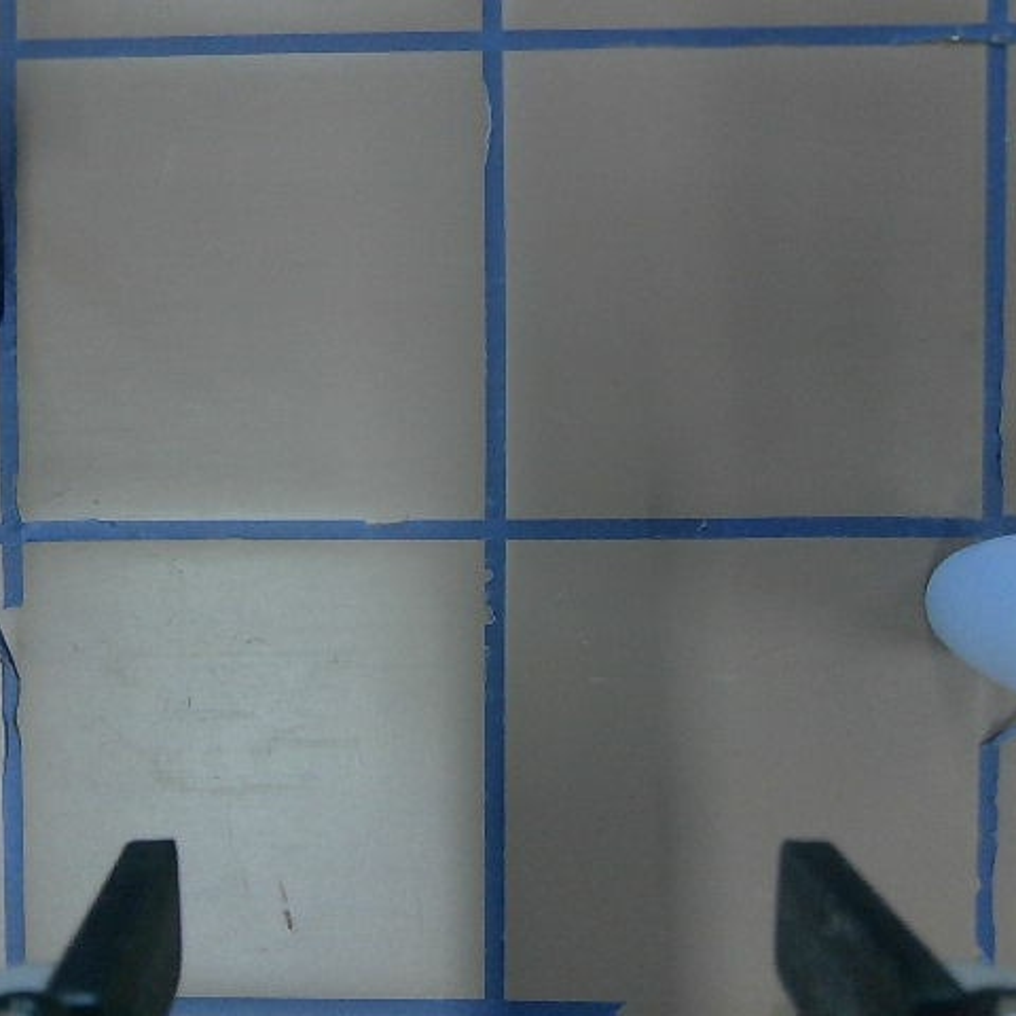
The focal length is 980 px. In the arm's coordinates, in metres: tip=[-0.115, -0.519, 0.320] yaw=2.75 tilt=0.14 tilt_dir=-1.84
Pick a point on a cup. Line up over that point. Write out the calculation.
Cup: pixel (993, 593)
Going straight down, the gripper lands at: (439, 646)
Offset right in the picture ≈ 0.230 m
Offset up in the picture ≈ 0.025 m
Picture right, in the arm's axes = (cos(yaw), sin(yaw)) = (cos(2.75), sin(2.75)) = (-0.924, 0.382)
Picture up, in the arm's axes = (-sin(yaw), cos(yaw)) = (-0.382, -0.924)
Move = offset right × picture right + offset up × picture up = 0.230 × (-0.924, 0.382) + 0.025 × (-0.382, -0.924) = (-0.222, 0.065) m
Goal = tip + move = (-0.115, -0.519) + (-0.222, 0.065) = (-0.337, -0.454) m
Distance to move = √((-0.222)² + 0.065²) = 0.231 m
Already lined up (within 0.02 m)? 0.231 ≥ 0.02, so no
